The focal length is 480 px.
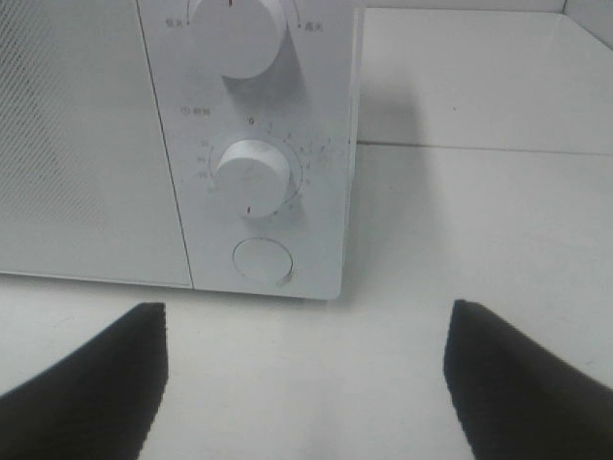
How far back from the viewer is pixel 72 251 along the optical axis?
30.7 centimetres

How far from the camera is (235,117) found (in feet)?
0.765

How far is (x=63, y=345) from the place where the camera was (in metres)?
0.295

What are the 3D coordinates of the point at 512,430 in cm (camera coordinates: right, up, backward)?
(3.8, -3.7, -9.1)

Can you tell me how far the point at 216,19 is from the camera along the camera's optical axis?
0.190 metres

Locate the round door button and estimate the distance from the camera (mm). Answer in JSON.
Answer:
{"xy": [263, 259], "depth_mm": 287}

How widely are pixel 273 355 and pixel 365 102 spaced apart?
394 mm

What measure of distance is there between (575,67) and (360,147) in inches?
16.34

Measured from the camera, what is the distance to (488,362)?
99 mm

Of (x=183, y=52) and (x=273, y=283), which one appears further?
(x=273, y=283)

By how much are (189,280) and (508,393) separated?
0.243 metres

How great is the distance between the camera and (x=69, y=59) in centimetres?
22.8

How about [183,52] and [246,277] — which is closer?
[183,52]

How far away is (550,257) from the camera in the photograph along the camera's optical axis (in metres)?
0.371

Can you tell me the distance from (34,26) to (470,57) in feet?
2.179

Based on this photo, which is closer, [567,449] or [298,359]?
[567,449]

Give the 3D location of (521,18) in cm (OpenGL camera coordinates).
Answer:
(41.7, 41.0, -93.4)

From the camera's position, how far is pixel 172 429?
25.2 centimetres
